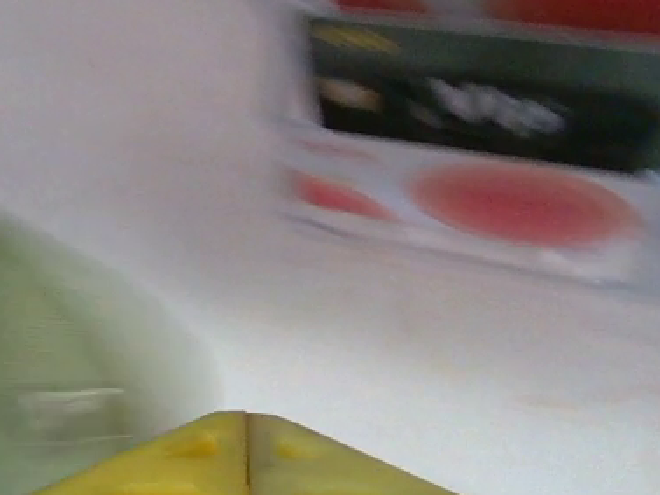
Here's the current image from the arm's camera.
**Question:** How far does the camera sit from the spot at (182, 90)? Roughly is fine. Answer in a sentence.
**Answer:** The spot at (182, 90) has a depth from the camera of 23 centimeters.

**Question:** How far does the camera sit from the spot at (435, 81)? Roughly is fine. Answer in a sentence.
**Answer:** The spot at (435, 81) has a depth from the camera of 15 centimeters.

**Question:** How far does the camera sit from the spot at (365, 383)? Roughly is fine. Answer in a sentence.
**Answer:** The spot at (365, 383) has a depth from the camera of 22 centimeters.

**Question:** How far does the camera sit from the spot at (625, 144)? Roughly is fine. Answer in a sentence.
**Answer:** The spot at (625, 144) has a depth from the camera of 16 centimeters.

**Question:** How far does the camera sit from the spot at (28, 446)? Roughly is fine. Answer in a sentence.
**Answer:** The spot at (28, 446) has a depth from the camera of 25 centimeters.

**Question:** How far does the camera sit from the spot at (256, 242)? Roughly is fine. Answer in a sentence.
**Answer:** The spot at (256, 242) has a depth from the camera of 22 centimeters.

